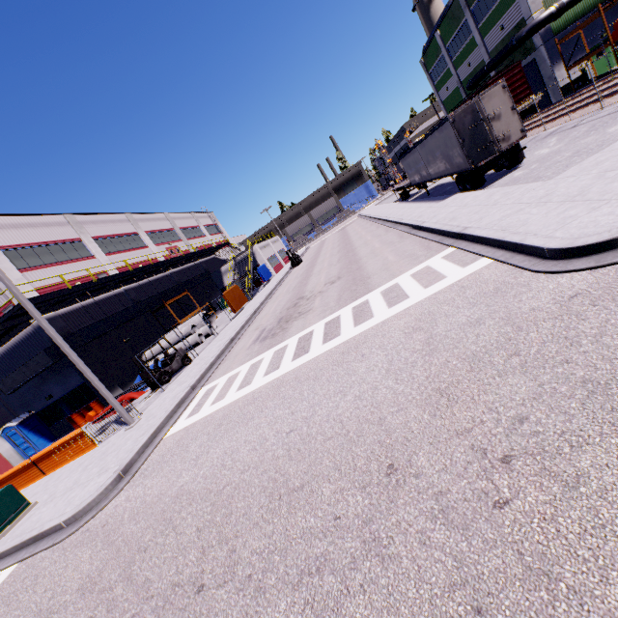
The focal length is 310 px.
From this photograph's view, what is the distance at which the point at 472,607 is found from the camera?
2.25 meters

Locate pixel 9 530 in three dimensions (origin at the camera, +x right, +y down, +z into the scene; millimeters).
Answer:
(-9142, 6757, 9422)

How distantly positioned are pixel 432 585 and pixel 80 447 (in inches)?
595

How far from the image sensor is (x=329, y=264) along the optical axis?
74.8 ft

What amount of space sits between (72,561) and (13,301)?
20865 millimetres

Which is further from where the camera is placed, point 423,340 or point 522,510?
point 423,340

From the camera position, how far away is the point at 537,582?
217 cm

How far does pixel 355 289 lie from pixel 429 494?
30.7 ft

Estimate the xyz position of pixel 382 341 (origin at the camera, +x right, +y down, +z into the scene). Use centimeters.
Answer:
(163, 71, 683)

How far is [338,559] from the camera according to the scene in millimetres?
3129

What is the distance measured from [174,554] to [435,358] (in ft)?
16.5

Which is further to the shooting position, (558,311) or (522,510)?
(558,311)

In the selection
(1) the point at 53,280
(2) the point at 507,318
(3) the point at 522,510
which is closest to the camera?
(3) the point at 522,510

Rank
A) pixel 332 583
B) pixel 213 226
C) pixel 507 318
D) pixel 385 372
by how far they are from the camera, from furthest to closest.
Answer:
pixel 213 226, pixel 385 372, pixel 507 318, pixel 332 583

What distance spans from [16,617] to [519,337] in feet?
32.2

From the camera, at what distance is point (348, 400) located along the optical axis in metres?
5.57

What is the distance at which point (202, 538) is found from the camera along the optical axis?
4.58 meters

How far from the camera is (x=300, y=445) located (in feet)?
17.0

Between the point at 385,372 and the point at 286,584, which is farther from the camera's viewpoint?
the point at 385,372

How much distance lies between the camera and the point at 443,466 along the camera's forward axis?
3357 mm

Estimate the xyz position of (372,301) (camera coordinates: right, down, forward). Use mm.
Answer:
(1972, -226, 9633)

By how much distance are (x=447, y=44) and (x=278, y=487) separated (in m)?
54.4

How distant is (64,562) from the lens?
6344 millimetres
